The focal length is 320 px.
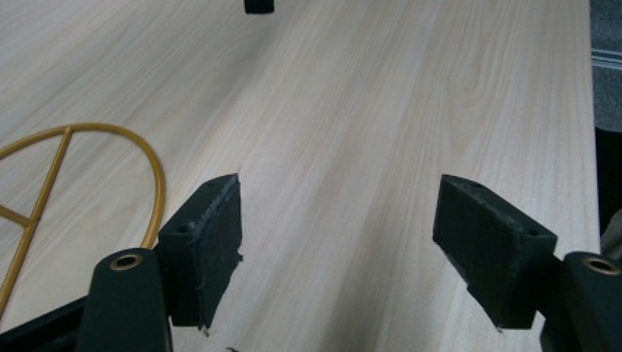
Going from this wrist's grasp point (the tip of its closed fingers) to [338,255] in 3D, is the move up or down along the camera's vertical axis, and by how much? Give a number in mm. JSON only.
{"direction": "down", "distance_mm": 32}

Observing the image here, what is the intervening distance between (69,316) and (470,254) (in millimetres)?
93

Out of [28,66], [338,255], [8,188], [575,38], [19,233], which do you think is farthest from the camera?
[28,66]

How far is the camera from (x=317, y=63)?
24.0 centimetres

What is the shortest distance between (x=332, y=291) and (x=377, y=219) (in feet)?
0.145

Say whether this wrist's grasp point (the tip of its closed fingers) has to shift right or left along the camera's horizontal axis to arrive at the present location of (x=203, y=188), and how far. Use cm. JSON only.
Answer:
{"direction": "left", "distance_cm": 4.1}

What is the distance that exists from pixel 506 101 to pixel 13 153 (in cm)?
33.6

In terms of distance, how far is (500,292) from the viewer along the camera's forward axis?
0.074 m

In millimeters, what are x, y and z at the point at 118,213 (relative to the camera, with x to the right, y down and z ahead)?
(-114, 22, 187)

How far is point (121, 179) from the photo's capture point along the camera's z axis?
200mm

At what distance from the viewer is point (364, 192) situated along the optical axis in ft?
0.582

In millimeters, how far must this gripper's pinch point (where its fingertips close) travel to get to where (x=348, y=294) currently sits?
61

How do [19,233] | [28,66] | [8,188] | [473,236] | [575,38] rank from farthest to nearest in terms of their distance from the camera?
[28,66] → [575,38] → [8,188] → [19,233] → [473,236]

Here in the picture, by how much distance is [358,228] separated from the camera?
16.7cm

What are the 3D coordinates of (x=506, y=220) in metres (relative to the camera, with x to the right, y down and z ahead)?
(0.045, 0.010, 0.073)

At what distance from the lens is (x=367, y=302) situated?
14.7cm

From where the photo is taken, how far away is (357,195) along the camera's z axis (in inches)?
6.96

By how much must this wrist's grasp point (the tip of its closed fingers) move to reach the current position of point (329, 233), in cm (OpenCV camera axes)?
(0.0, 2.3, 5.3)

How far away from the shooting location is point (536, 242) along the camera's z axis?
68 mm

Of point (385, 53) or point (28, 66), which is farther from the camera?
point (28, 66)

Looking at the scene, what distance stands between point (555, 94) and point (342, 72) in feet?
0.454

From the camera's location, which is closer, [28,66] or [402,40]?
[402,40]

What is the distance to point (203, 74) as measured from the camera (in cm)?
24.8

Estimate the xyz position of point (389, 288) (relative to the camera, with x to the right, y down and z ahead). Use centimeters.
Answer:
(3.7, 5.2, 14.9)

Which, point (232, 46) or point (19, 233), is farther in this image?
point (232, 46)

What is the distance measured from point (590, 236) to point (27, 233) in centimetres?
30.1

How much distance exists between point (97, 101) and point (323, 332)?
0.236m
